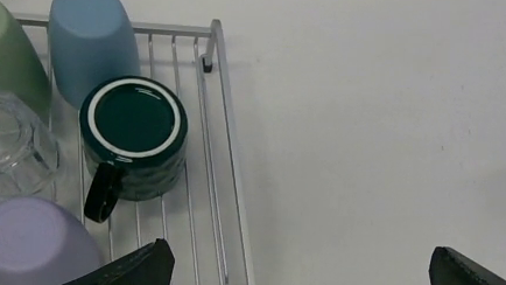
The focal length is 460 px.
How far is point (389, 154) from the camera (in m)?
0.606
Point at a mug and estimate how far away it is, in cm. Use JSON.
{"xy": [131, 118], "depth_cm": 36.3}
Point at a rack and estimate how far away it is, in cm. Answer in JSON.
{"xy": [201, 220], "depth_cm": 49.1}
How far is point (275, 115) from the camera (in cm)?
56.2
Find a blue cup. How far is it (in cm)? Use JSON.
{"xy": [92, 36], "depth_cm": 35.1}
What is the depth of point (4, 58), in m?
0.338
